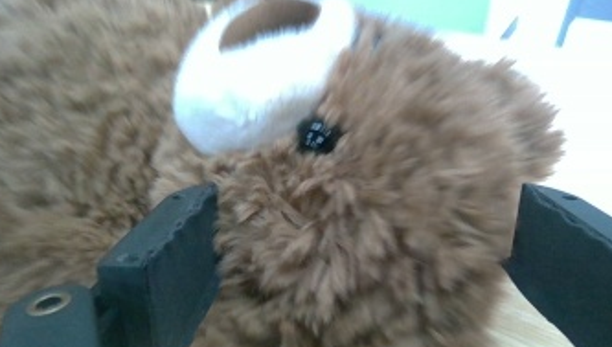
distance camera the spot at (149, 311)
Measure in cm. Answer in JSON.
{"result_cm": 6.7}

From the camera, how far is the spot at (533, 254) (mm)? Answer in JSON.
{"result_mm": 83}

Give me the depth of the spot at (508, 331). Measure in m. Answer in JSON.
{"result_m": 0.155}

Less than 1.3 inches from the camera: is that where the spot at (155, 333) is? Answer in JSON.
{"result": false}

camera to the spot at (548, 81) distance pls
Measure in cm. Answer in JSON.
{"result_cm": 33.0}

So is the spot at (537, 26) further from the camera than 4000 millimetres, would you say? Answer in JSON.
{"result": false}

